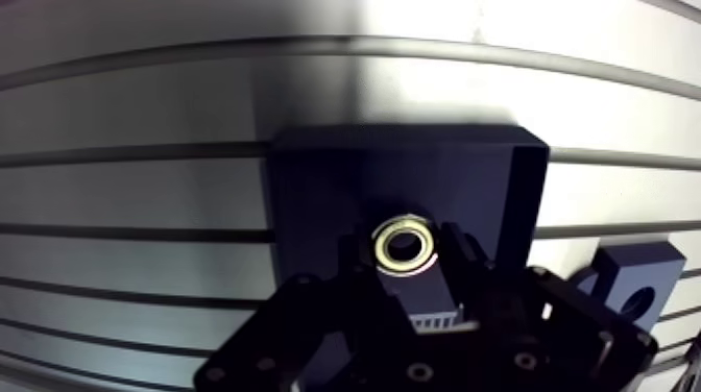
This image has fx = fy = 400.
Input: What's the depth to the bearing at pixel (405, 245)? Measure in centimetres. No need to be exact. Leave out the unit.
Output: 18
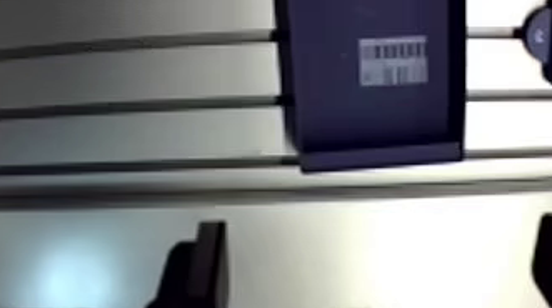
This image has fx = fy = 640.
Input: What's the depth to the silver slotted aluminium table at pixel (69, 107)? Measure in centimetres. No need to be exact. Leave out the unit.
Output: 49
